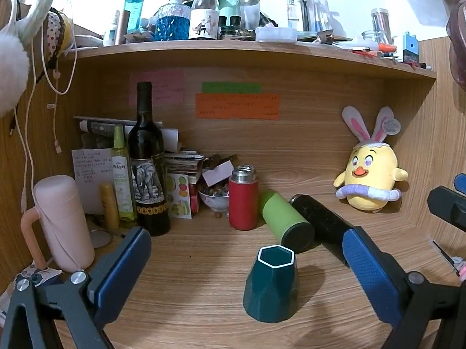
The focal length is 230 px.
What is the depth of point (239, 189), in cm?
44.1
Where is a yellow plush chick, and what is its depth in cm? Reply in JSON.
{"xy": [372, 171], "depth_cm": 49.7}
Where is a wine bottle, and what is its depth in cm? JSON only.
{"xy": [145, 141], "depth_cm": 37.8}
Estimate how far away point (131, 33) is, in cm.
31.6
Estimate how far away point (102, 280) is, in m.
0.064
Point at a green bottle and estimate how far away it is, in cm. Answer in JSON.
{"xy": [122, 178], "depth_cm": 41.0}
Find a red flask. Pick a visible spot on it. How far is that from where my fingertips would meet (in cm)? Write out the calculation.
Where the fingertips would meet: pixel (247, 223), depth ≈ 13.1 cm
Red flask: pixel (244, 179), depth ≈ 44.1 cm
Forward = object depth − fingertip depth = 44.1 − 13.1 = 31.0 cm
Right of the fingertips ≈ -0.6 cm
Down from the fingertips ≈ -0.2 cm
Straight-line distance = √(forward² + right² + down²) = √(31.0² + (-0.6)² + (-0.2)²) = 31.0 cm
